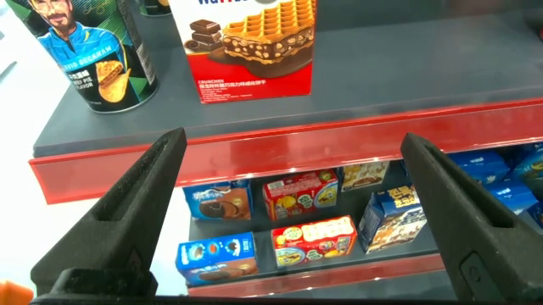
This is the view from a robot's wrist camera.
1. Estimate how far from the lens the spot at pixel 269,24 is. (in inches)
Depth: 7.3 in.
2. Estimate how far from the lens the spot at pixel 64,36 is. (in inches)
Depth: 7.2 in.
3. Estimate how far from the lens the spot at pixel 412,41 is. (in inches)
Depth: 11.2 in.
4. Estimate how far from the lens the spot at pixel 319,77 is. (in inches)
Depth: 9.9 in.
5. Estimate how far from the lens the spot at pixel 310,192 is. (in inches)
Depth: 22.1 in.
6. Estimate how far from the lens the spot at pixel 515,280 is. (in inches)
Depth: 2.6 in.
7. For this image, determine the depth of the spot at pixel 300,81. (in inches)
9.0 in from the camera.
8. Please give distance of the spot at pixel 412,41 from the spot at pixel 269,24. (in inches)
Estimated: 7.1 in.
